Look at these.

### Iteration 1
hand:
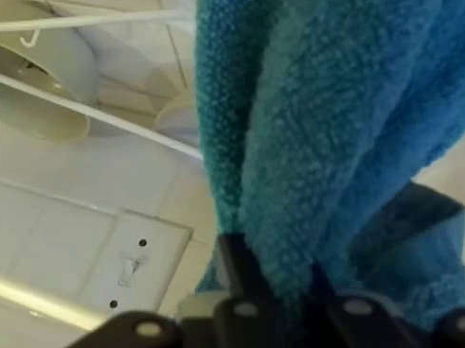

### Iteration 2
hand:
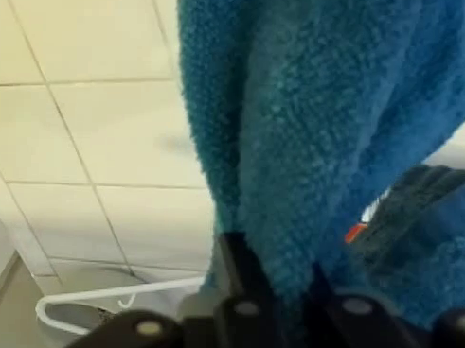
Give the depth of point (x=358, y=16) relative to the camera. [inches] 5.5 inches.
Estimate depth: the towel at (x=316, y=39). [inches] 5.6 inches.
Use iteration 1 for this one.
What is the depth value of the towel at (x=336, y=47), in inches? 5.5 inches.
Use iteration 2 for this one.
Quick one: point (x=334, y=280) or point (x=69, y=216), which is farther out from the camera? Point (x=69, y=216).
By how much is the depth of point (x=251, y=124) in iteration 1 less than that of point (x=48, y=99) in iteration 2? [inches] 15.5 inches.
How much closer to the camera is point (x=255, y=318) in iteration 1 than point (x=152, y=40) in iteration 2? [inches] 14.1 inches.
